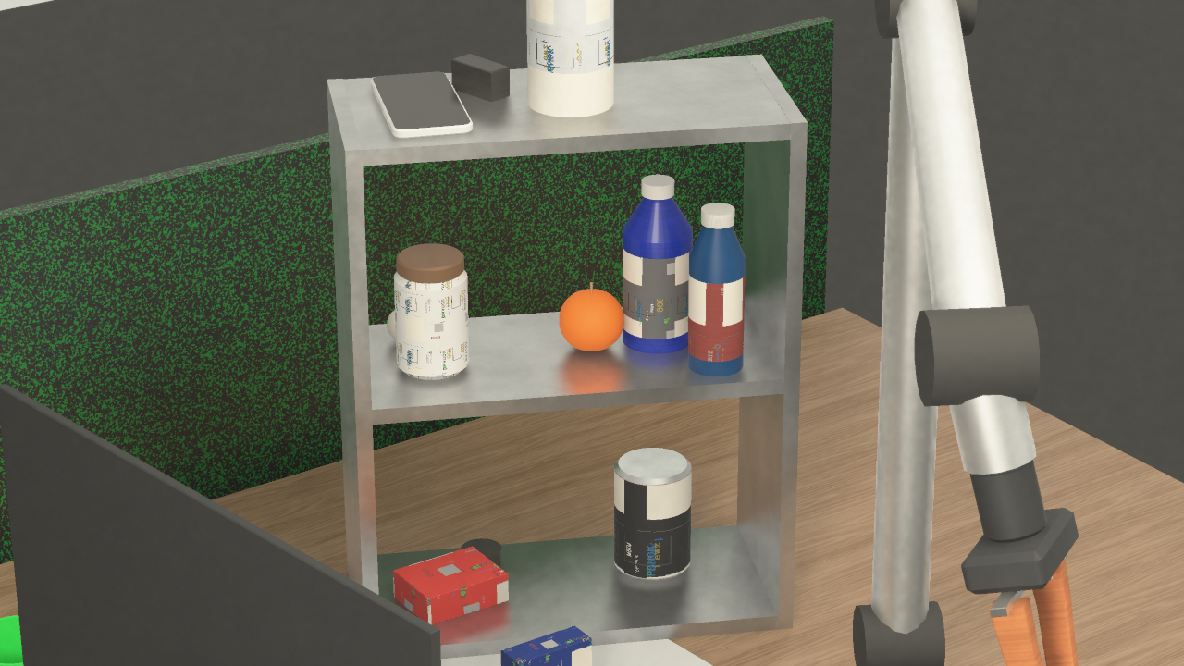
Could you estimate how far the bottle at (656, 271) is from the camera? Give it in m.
The camera is 2.68 meters from the bottle at (656, 271).
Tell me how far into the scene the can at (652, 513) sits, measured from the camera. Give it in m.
Maybe 2.80 meters.
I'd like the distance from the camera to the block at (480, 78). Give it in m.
Estimated at 2.62 meters.
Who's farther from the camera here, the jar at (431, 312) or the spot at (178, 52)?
The spot at (178, 52) is deeper.
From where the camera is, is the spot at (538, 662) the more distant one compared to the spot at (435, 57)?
nope
